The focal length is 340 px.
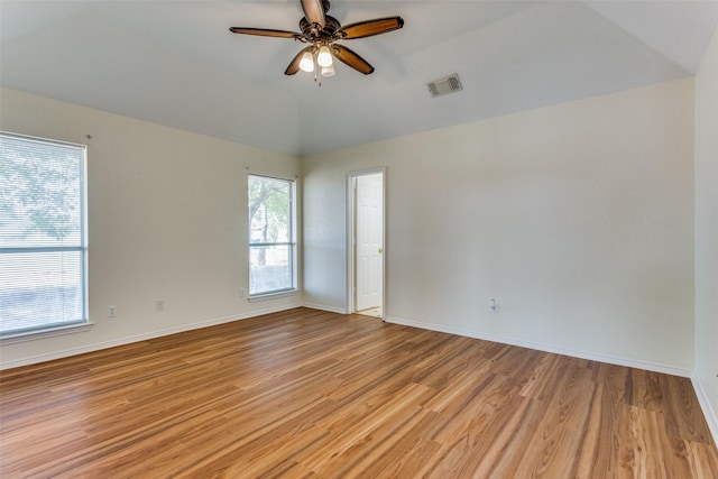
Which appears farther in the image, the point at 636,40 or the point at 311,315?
the point at 311,315

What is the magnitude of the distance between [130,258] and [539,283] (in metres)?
4.34

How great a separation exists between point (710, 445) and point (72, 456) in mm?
3519

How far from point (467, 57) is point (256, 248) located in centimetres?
363

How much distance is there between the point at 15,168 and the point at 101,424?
2.46m

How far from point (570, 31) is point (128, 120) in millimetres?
4301

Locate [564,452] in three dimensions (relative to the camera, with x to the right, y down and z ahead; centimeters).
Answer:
(113, 117, 186)

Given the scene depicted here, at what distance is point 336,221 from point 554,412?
11.9 ft

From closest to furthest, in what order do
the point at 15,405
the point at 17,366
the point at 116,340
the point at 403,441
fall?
the point at 403,441, the point at 15,405, the point at 17,366, the point at 116,340

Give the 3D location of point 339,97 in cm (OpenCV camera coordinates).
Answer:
(-24, -172, 410)

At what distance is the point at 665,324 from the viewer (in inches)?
112

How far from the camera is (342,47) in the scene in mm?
2564

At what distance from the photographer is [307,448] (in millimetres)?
1896

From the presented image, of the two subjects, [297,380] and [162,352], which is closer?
[297,380]

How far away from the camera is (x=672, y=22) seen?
2.25 meters

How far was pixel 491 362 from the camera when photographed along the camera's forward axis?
123 inches

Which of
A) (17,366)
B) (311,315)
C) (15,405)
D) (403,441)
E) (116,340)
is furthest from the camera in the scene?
(311,315)

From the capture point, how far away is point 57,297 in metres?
3.27

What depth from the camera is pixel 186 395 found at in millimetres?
2508

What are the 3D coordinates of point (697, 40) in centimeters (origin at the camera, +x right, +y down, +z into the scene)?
(232, -136, 232)

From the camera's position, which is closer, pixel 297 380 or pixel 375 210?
pixel 297 380

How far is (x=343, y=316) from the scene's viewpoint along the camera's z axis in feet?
16.2

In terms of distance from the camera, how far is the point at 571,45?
2793 millimetres
